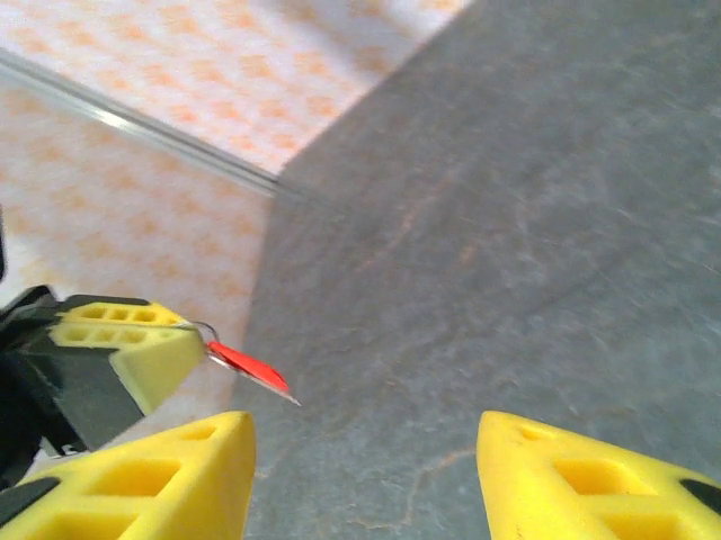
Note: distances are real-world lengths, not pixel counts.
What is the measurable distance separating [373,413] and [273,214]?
0.553 m

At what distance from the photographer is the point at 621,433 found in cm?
26.1

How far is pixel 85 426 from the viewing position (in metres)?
0.194

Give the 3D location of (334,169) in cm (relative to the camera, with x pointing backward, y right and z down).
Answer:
(-72.2, -5.1, -15.9)

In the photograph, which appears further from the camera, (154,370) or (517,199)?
(517,199)

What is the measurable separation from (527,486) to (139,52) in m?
0.844

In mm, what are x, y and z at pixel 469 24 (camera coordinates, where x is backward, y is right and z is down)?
(-531, 127, -295)

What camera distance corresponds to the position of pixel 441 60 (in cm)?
55.6

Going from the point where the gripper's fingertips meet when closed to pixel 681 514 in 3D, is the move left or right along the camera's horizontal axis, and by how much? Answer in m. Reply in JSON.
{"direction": "right", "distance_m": 0.041}

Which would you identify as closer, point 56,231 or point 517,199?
point 517,199

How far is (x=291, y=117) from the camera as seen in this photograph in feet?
2.650

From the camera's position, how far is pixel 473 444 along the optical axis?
34.2cm

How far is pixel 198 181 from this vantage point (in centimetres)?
92.5

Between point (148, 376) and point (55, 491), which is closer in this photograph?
point (55, 491)

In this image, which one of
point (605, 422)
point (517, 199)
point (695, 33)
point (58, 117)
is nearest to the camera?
point (605, 422)

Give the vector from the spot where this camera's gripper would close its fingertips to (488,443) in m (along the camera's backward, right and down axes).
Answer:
(0.007, 0.024, 0.000)

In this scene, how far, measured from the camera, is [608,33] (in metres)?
0.358

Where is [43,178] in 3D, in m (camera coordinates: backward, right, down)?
(-0.759, -0.559, -0.153)

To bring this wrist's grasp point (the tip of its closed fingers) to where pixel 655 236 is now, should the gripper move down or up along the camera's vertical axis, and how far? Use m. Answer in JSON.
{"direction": "up", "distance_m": 0.054}

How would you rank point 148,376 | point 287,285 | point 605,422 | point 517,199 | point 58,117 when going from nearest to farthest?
point 148,376 < point 605,422 < point 517,199 < point 287,285 < point 58,117

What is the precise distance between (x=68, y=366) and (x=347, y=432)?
0.343 meters

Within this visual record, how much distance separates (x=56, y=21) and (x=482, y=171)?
700mm

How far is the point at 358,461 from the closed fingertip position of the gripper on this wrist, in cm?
38.9

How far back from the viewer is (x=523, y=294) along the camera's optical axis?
34.8 centimetres

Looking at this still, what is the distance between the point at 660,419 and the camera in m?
0.247

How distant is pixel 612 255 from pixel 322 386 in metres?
0.367
